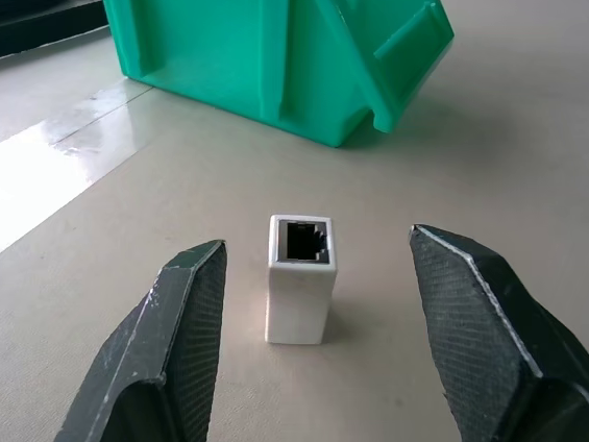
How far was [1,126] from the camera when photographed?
0.702 feet

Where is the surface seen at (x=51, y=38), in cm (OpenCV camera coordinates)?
(-18.0, -13.6, 29.9)

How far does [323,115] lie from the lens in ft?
0.681

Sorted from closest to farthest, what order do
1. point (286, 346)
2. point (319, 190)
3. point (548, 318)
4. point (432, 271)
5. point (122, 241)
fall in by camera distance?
point (548, 318), point (432, 271), point (286, 346), point (122, 241), point (319, 190)

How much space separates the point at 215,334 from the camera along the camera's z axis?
0.095 metres

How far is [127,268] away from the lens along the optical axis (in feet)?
0.481

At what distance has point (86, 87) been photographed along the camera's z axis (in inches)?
9.90

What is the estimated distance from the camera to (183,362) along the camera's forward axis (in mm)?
65

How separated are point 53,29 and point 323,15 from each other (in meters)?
0.236

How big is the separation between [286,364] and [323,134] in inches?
4.97

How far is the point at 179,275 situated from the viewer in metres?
0.075

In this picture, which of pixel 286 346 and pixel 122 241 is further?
pixel 122 241

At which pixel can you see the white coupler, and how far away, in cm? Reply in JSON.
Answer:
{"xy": [301, 276], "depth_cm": 10.8}

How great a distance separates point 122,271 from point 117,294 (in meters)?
0.010

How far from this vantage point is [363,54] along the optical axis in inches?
6.89

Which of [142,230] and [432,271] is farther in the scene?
[142,230]

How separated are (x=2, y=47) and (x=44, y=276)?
0.744 feet

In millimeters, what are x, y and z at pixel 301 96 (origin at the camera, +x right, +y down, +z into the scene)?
(4, -63, 210)
